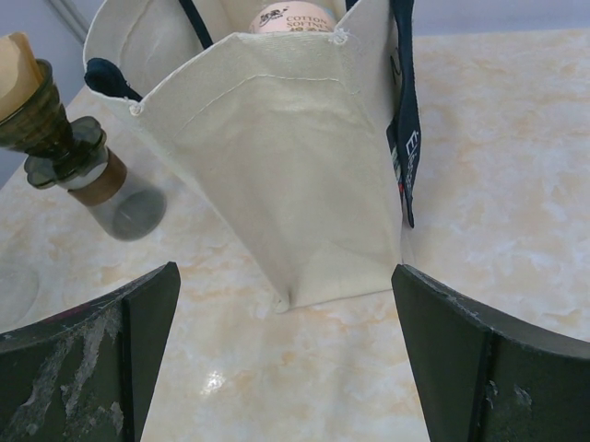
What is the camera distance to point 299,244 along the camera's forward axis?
32.9 cm

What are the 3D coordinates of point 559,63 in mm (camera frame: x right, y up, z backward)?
(329, 201, -445)

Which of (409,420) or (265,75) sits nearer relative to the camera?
(265,75)

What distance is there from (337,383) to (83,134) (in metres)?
0.36

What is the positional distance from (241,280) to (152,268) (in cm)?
12.4

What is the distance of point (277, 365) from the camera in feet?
1.13

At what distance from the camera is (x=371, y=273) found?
0.35 metres

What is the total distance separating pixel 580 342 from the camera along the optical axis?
0.07 meters

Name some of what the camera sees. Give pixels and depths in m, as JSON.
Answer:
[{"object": "tote bag", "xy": [277, 166], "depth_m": 0.258}]

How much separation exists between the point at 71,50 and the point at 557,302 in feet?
3.03

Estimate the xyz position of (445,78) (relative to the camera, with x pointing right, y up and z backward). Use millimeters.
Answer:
(202, 195, -480)

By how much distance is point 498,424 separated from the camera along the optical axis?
0.249 ft

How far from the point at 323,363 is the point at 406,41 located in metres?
0.27

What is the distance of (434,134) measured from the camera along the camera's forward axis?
1.435 feet

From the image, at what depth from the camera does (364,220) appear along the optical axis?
28.7cm

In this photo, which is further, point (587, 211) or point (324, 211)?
point (587, 211)

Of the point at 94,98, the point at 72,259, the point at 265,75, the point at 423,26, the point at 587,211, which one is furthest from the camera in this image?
the point at 94,98

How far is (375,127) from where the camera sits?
20.0 centimetres
